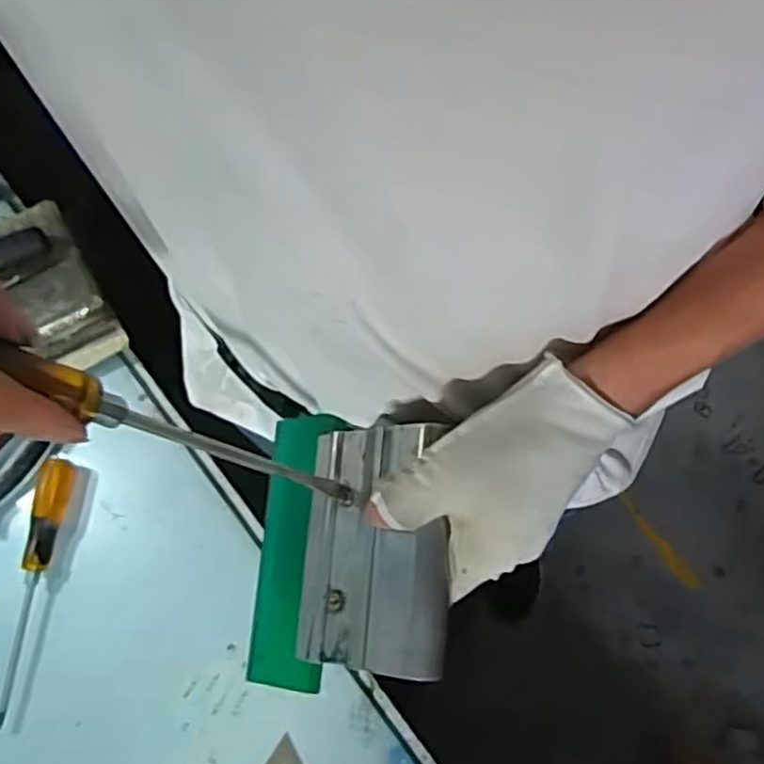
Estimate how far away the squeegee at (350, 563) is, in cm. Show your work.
Edges: (313, 415), (313, 694)
True span ~ 15.2 cm
Apparent span = 694 - 415 = 279 px
Focal length ~ 720 px
Depth = focal length * true span / apparent span = 720 * 15.2 / 279 = 39.2 cm
